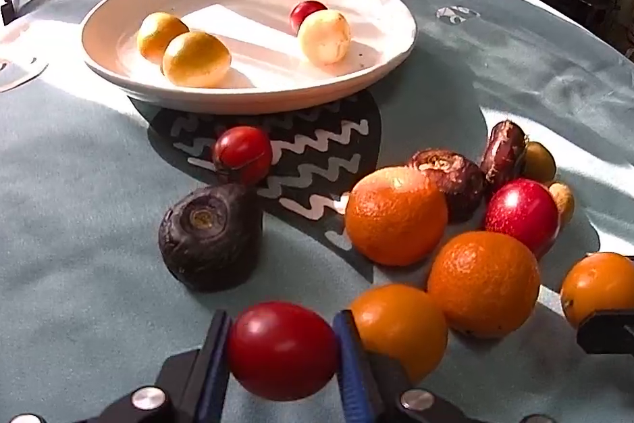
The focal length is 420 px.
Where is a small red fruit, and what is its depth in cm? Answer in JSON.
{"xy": [241, 151], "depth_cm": 19.6}
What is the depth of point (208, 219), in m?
0.170
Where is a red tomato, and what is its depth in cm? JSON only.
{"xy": [282, 349], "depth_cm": 10.2}
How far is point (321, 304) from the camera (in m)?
0.170
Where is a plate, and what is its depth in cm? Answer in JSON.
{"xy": [241, 1], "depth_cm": 35.4}
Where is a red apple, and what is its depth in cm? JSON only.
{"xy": [522, 209], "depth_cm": 16.4}
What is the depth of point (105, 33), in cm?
28.4
